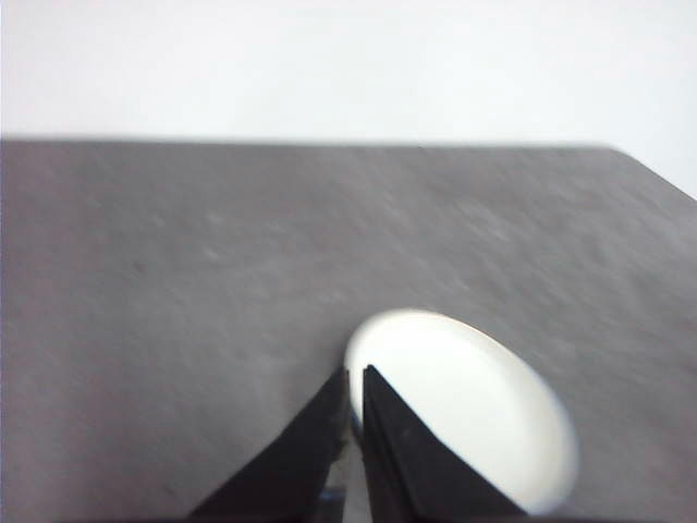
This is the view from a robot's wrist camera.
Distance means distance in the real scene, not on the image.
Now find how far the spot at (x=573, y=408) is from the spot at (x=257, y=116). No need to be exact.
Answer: Roughly 60 centimeters.
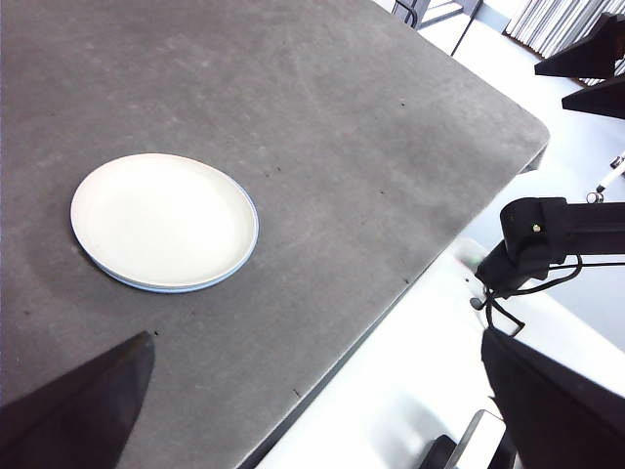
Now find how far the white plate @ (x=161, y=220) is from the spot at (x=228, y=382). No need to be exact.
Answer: Roughly 21 centimeters.
